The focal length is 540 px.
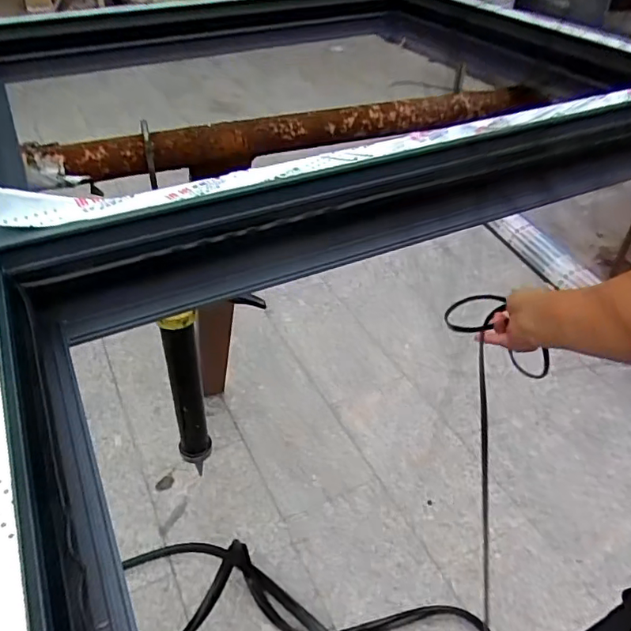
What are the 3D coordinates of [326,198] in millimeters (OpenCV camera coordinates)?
(8, -92, 426)

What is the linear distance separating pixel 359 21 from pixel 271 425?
3.770ft

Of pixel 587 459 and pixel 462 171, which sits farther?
pixel 587 459

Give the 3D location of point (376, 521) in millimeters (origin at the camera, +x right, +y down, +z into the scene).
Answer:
(163, 549, 1440)

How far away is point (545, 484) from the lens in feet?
5.091

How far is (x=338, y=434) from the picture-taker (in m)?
1.664

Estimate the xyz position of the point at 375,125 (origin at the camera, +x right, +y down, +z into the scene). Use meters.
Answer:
(0.087, -0.275, 0.781)

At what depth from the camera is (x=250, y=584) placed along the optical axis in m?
1.280

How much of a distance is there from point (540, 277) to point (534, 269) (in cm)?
9.2

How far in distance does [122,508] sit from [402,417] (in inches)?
34.13

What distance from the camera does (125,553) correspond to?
1375 millimetres

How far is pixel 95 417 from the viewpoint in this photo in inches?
67.47

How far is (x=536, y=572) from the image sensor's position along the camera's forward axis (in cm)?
135.1

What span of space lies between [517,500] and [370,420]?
1.560ft

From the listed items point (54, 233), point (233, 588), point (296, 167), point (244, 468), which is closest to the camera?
point (54, 233)

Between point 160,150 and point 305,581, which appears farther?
point 305,581

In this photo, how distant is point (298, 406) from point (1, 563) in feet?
5.336

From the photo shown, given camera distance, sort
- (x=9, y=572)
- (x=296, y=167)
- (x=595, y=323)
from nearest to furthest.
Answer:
(x=9, y=572), (x=296, y=167), (x=595, y=323)

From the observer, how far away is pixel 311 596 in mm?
1284

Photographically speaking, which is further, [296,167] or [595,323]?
[595,323]

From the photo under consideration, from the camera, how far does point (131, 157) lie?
26.03 inches

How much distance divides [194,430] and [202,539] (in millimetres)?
544

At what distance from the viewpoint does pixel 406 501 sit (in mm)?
1489
